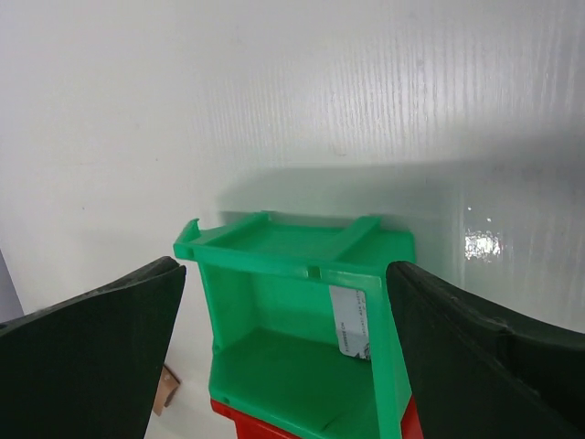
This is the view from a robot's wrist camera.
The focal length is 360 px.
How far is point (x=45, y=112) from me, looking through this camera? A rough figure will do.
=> 43cm
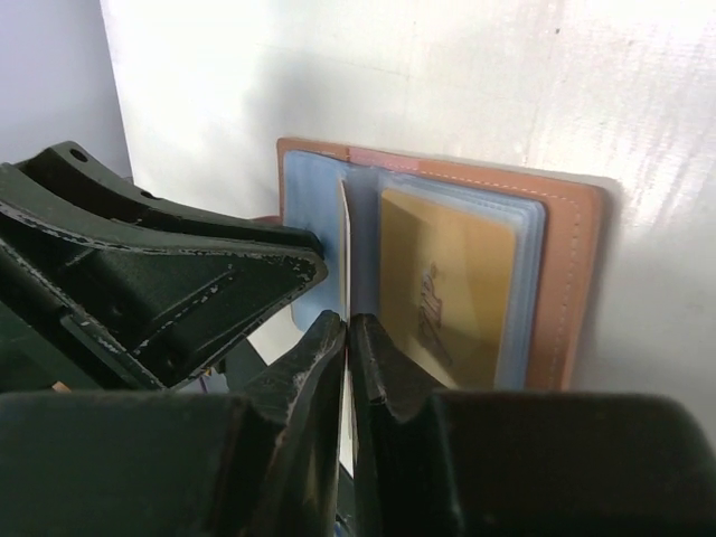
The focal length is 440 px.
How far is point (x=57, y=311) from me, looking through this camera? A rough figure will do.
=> 15cm
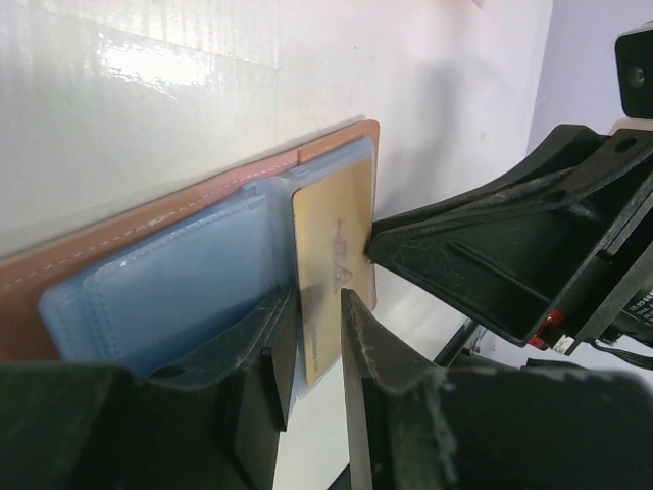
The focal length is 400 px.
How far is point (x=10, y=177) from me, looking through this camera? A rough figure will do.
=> 7cm
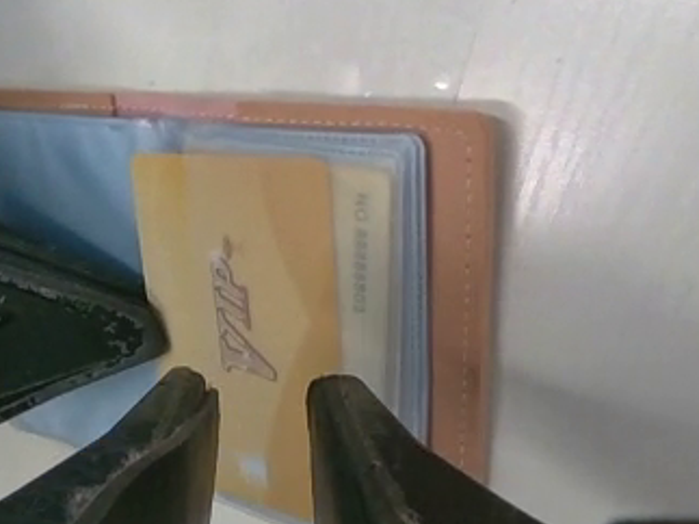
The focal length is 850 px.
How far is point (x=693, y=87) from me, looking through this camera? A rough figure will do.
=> 14cm
